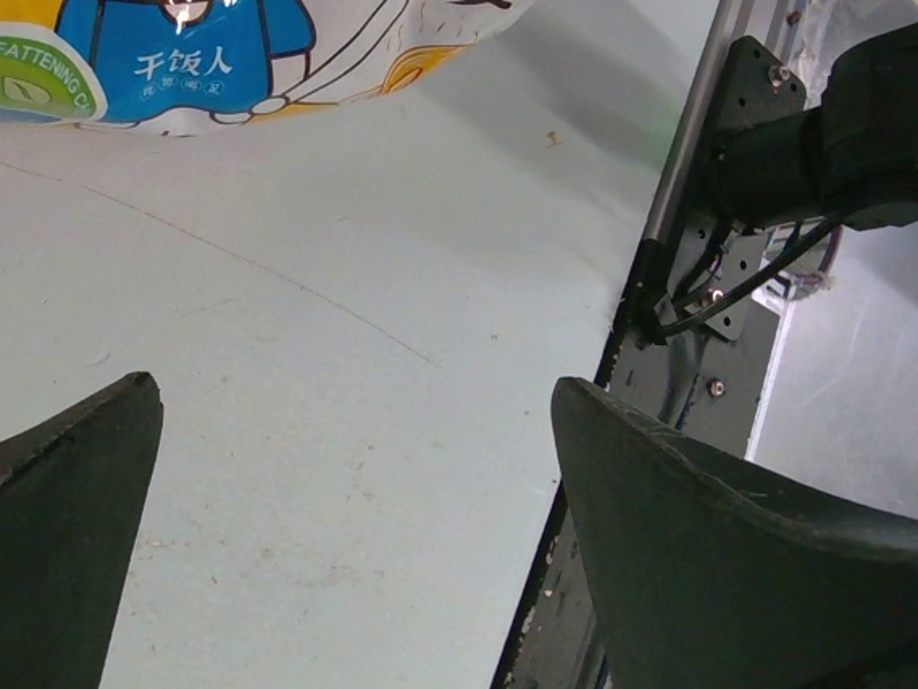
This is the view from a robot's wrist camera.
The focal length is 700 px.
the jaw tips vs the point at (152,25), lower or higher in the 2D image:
lower
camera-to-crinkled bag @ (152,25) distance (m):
0.17
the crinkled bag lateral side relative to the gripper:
left
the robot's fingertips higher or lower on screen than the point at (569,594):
higher
